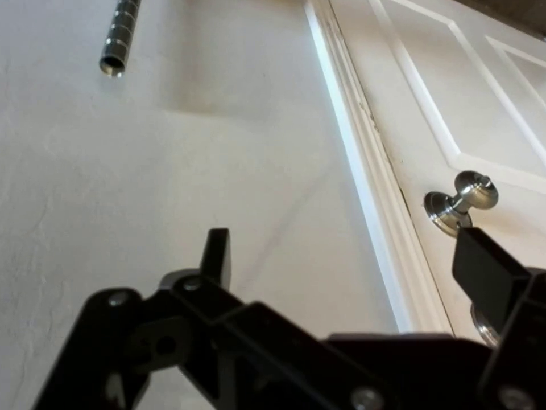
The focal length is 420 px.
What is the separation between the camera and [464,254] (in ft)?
0.511

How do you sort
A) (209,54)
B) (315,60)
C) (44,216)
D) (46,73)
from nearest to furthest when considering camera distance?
(44,216) < (46,73) < (209,54) < (315,60)

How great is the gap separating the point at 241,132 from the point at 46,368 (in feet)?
0.903

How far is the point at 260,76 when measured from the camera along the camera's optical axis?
0.511 metres

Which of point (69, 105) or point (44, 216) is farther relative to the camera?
point (69, 105)

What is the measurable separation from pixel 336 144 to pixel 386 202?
0.296 ft

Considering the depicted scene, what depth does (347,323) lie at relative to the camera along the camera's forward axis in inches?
13.27

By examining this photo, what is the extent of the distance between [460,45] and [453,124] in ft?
1.179

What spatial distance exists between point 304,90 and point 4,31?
0.325 metres

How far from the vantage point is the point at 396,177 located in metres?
0.498

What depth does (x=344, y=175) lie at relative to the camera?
45.9 cm

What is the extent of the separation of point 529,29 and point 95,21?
1376 mm

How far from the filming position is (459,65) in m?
0.828

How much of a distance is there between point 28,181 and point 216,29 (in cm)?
32.8

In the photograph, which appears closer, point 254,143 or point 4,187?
point 4,187

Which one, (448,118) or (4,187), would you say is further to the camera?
(448,118)

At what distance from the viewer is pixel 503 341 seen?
8.7 centimetres

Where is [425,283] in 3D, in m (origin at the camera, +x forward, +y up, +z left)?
(0.399, -0.075, -0.145)

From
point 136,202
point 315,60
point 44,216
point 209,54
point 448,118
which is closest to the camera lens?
point 44,216

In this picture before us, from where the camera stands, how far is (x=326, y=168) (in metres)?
0.454

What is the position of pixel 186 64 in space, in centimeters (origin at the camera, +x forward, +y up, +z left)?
(46.4, 15.6, 9.7)

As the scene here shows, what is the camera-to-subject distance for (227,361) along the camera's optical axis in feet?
0.314

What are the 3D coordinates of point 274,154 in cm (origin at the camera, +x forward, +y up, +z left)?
(43.3, 5.3, -0.1)
